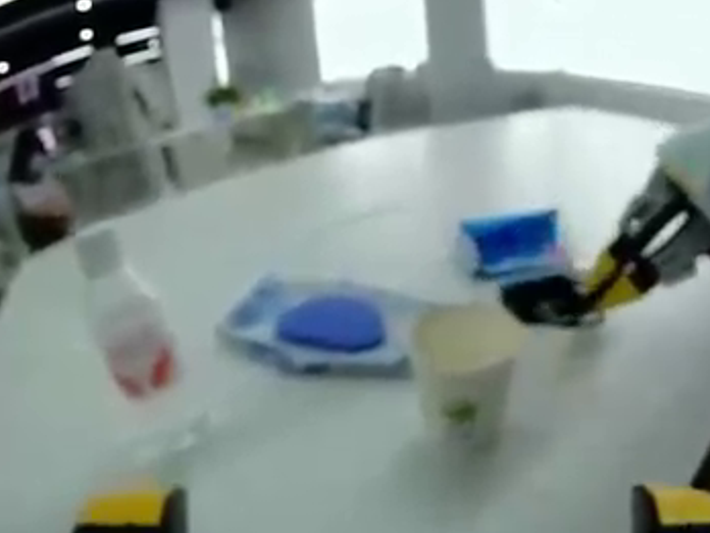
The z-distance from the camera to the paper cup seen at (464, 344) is 27.1 centimetres.
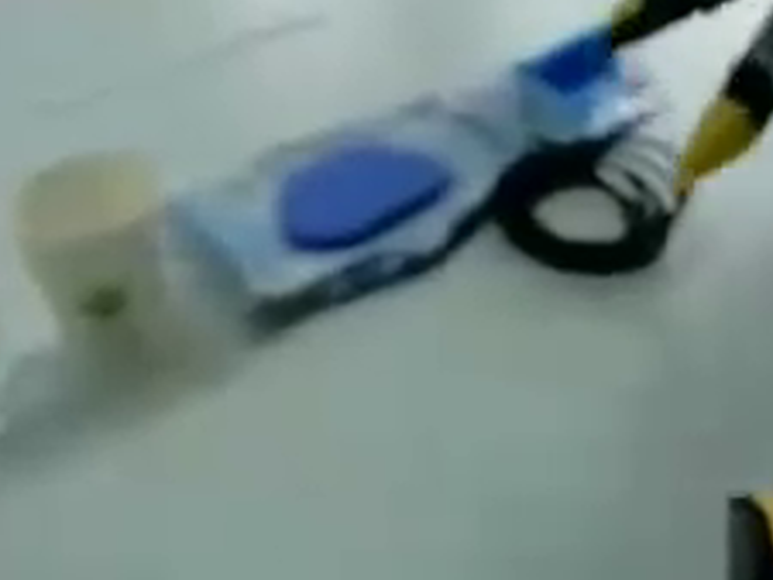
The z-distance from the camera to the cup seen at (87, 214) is 30.3 centimetres.
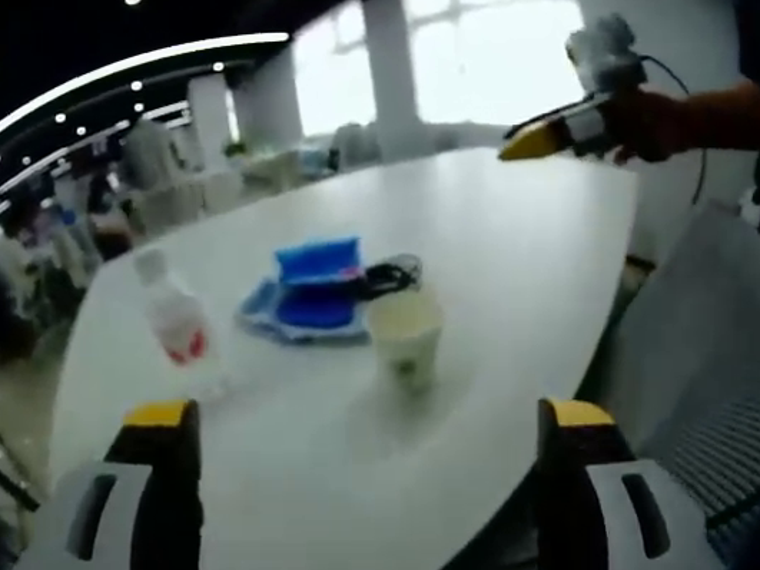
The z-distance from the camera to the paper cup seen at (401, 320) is 28.6 centimetres.
